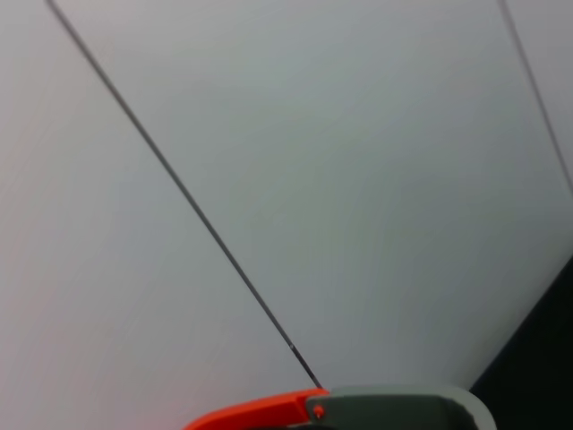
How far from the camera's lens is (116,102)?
1.211 feet

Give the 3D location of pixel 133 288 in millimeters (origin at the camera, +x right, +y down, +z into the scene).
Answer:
(-105, 51, 391)

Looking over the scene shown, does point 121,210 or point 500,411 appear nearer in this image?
point 121,210

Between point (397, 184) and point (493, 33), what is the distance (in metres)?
0.193

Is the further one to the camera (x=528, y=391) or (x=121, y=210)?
(x=528, y=391)

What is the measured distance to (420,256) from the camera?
520 millimetres

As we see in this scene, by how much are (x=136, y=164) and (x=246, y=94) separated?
0.316ft

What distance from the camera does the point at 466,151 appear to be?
0.537m

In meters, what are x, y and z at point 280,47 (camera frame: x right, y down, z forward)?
(0.000, -0.129, 0.417)

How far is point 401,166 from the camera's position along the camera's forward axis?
1.627 feet

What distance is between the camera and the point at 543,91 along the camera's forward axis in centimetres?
59.7

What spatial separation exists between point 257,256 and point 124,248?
0.103 meters

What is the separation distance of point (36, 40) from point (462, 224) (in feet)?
1.330

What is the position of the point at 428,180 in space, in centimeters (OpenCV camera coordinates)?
(13.9, -3.5, 51.4)

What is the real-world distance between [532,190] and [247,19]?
1.229 ft

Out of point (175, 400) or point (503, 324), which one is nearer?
point (175, 400)

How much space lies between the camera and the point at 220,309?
16.87 inches

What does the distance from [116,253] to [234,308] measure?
104mm

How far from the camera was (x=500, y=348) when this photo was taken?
1.933ft

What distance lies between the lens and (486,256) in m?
0.567

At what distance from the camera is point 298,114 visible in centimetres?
43.3
